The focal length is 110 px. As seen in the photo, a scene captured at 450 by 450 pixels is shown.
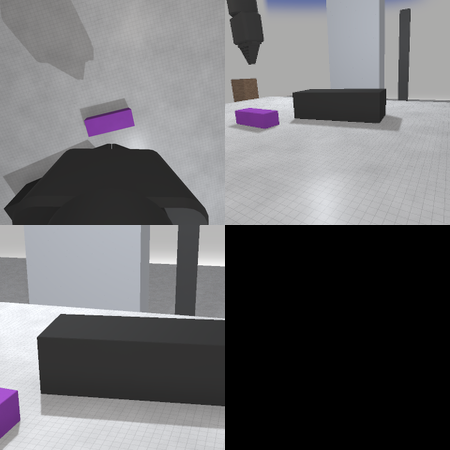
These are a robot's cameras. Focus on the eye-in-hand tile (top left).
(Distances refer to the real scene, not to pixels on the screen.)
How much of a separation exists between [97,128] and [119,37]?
23.7 centimetres

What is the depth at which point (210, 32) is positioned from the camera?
11.41 inches

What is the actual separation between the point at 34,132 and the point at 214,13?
1.850 feet

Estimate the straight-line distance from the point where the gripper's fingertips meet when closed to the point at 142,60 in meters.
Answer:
0.242

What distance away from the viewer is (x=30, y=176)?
0.334 meters

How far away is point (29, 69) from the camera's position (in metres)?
0.288

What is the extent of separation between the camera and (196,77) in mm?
307

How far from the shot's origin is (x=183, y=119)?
32.4 centimetres

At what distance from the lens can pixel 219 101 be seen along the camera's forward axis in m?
0.320

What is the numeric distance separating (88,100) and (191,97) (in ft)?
0.944

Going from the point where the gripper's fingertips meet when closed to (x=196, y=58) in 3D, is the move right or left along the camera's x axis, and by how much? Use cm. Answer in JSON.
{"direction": "right", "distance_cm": 22.5}

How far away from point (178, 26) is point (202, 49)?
8.7 centimetres

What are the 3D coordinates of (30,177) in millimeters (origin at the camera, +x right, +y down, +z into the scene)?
(-244, 192, 335)

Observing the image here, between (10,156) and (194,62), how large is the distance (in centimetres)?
57.4

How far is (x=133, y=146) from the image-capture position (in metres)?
0.332

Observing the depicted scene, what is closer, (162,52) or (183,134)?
(162,52)

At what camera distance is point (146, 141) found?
330 millimetres

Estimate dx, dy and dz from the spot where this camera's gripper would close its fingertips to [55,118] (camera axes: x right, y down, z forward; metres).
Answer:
(-0.156, -0.036, 0.144)

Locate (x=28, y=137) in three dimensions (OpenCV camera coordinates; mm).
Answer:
(-235, 69, 316)

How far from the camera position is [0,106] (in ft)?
0.984

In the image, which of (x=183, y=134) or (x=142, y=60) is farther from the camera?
(x=183, y=134)

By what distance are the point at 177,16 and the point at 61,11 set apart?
11.22 inches

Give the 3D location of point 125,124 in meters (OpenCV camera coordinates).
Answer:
(0.033, 0.030, 0.282)
